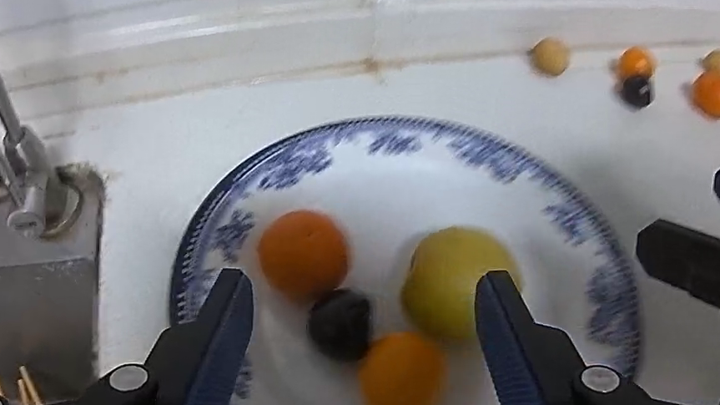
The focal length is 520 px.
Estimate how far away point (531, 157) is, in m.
0.285
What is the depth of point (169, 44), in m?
0.304
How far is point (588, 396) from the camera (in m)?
0.071
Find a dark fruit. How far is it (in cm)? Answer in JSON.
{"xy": [339, 327], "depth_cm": 19.1}
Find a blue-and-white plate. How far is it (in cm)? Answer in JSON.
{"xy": [395, 180], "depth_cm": 27.5}
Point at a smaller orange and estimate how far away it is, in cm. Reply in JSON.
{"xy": [714, 93], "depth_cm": 34.3}
